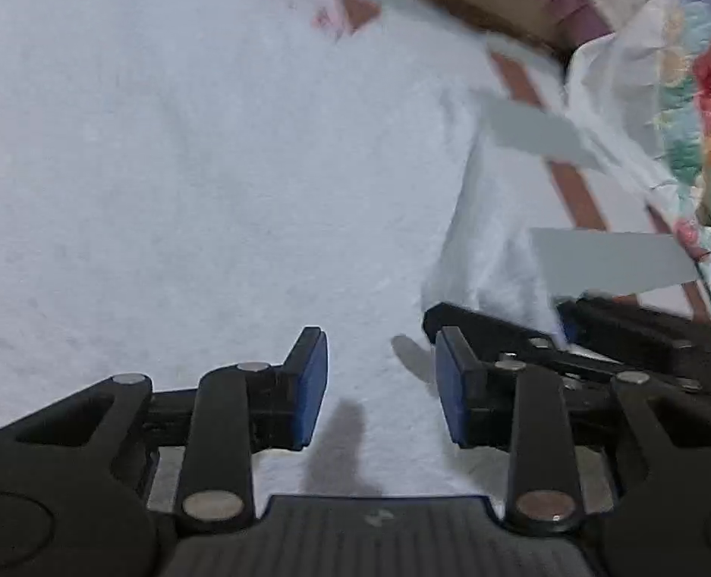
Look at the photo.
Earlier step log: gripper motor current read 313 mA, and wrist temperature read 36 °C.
Which lies at the greater depth: pixel (168, 295) or pixel (356, 238)? Return JSON. Answer: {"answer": "pixel (356, 238)"}
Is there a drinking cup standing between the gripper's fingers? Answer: No, there isn't.
What distance separates the spot seen at (67, 167) from the camera? Measure in centimeters. No need to be exact. Return JSON. Answer: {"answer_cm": 19}
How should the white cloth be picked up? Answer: Pinch a raised fold gently between the fingers and lift it slowly so it doesn't snag.
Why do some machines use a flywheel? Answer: A flywheel stores rotational energy and helps keep a machine's speed steady.
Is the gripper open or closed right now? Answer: It is open.
What's the depth of pixel (137, 274) in this frame? Measure in centimeters. No need to be exact. Return JSON. Answer: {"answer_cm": 20}
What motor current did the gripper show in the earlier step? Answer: The gripper motor current was 313 mA.
Depth estimate for pixel (6, 274), please. Measure in centimeters. No need to be exact. Return JSON. Answer: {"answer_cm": 16}
